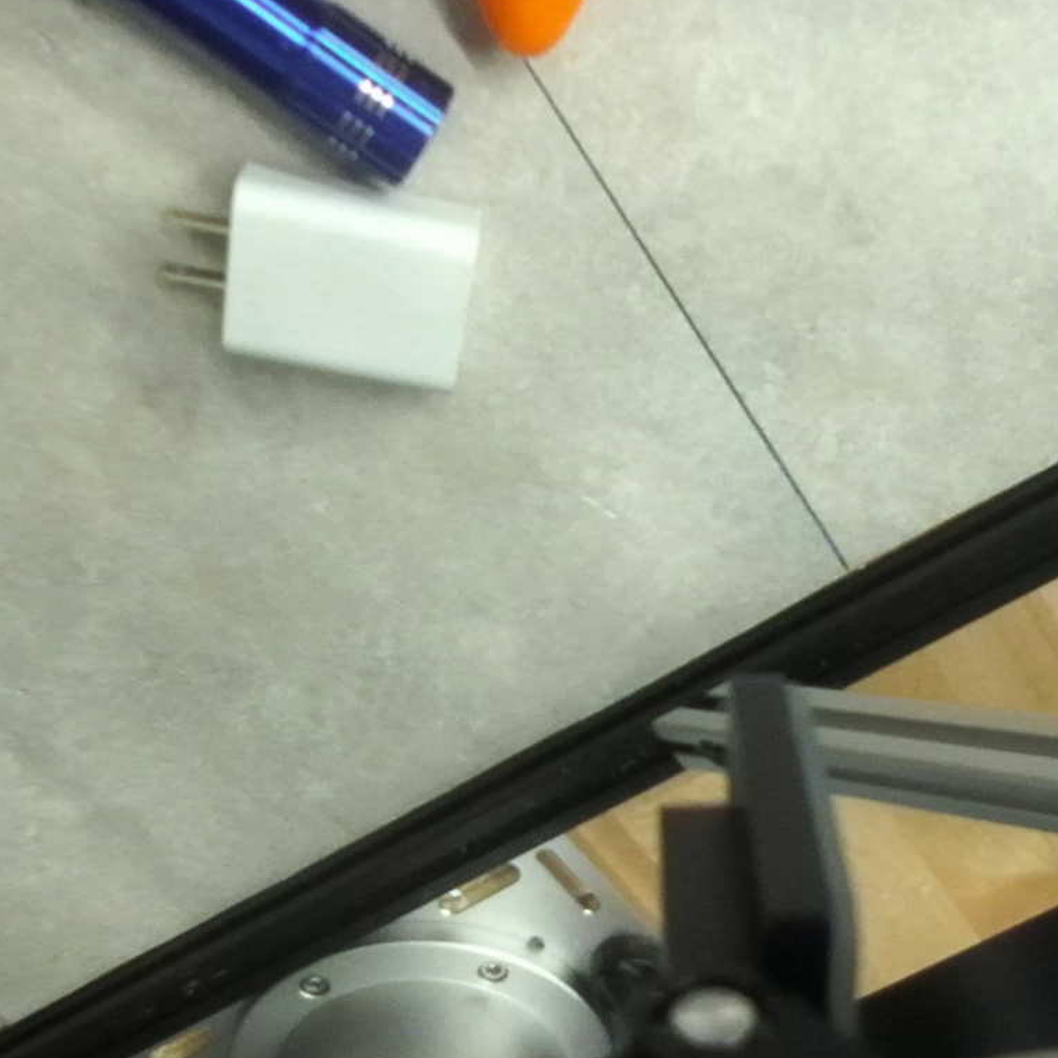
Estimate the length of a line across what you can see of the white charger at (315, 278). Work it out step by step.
Real size ≈ 3.9 cm
Endpoints: (300, 364), (332, 187)
Size in pixels = sqrt((332 - 300)^2 + (364 - 187)^2) = 180 px
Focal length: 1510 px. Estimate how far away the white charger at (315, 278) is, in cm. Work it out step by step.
Distance from the camera = focal length * real size / size in pixels = 1510 * 3.9 / 180 = 32.7 cm
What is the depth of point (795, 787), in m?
0.125
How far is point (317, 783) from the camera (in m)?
0.432
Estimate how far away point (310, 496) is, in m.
0.381
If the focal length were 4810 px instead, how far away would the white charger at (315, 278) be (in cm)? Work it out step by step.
Distance from the camera = focal length * real size / size in pixels = 4810 * 3.9 / 180 = 104.2 cm
